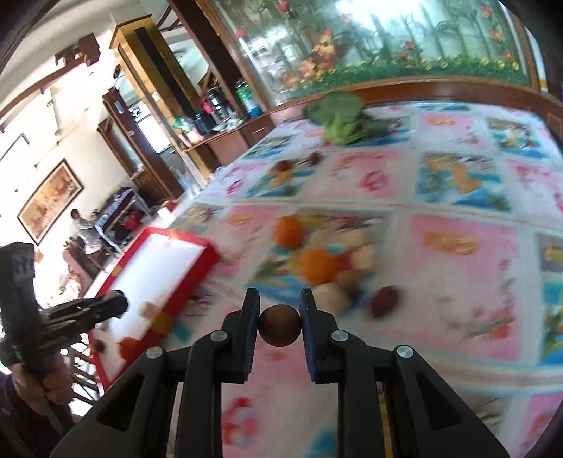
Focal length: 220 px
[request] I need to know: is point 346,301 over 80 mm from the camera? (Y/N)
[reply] Y.
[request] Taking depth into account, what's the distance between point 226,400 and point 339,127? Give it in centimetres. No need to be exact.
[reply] Close to 43 cm.
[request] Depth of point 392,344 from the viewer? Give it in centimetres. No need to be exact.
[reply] Estimated at 12 cm.
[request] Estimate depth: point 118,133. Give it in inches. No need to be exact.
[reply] 127 in.
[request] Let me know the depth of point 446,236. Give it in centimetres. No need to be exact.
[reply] Maybe 16 cm.
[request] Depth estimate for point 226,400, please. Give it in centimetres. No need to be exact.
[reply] Close to 14 cm.
